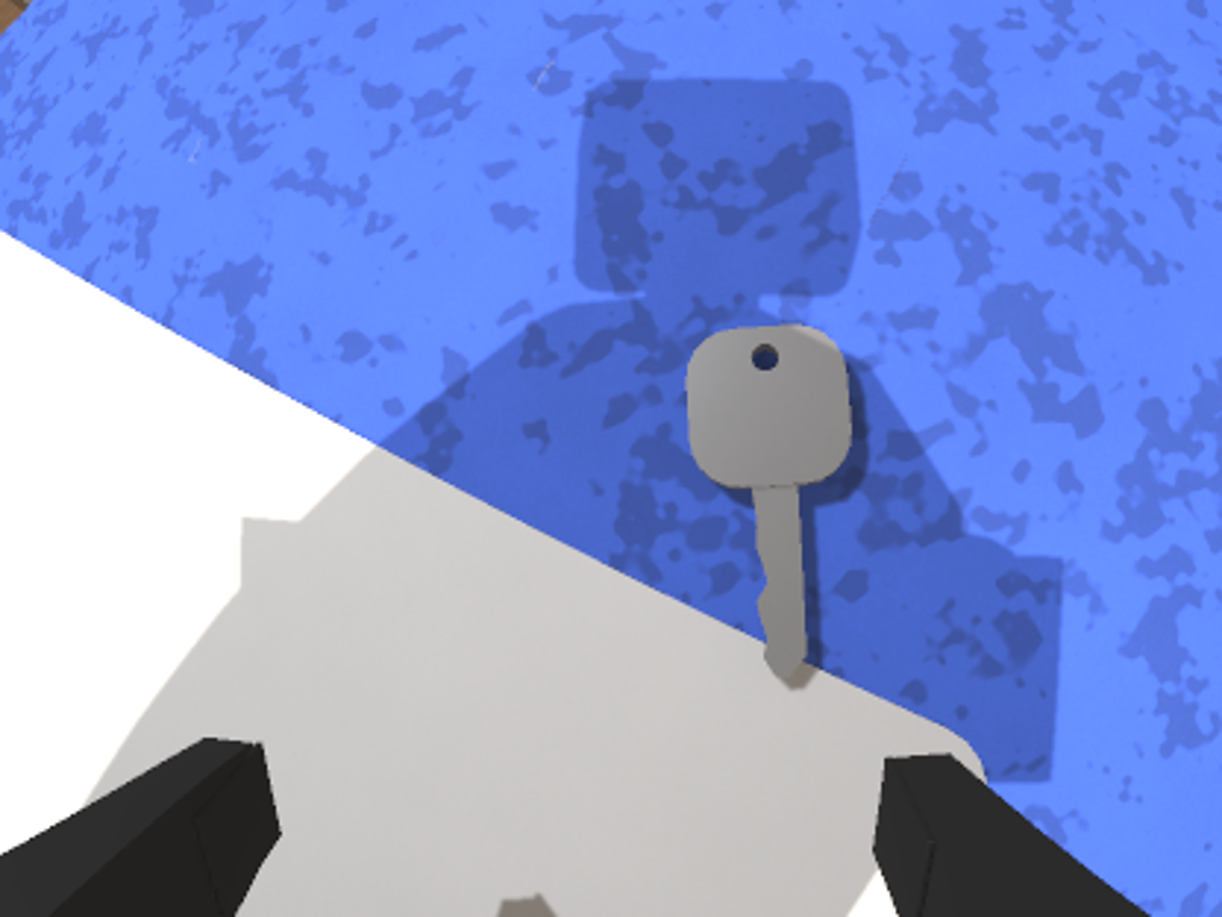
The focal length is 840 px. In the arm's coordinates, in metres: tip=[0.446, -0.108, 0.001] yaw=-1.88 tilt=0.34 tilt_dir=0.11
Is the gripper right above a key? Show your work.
Key: at (771, 451)
Going straight down, the gripper lands at: (614, 757)
Gap right in the image ≈ 0.023 m
Gap up in the image ≈ 0.044 m
Image right, in the arm's axes = (cos(yaw), sin(yaw)) = (cos(-1.88), sin(-1.88)) = (-0.304, -0.953)
Image up, in the arm's axes = (-sin(yaw), cos(yaw)) = (0.953, -0.304)
Move = gap right × image right + gap up × image up = 0.023 × (-0.304, -0.953) + 0.044 × (0.953, -0.304) = (0.035, -0.035) m
Goal = tip + move = (0.446, -0.108) + (0.035, -0.035) = (0.481, -0.143) m
Length of the move = √(0.035² + (-0.035)²) = 0.049 m
Lined up (within 0.02 m)? 0.049 ≥ 0.02, so no
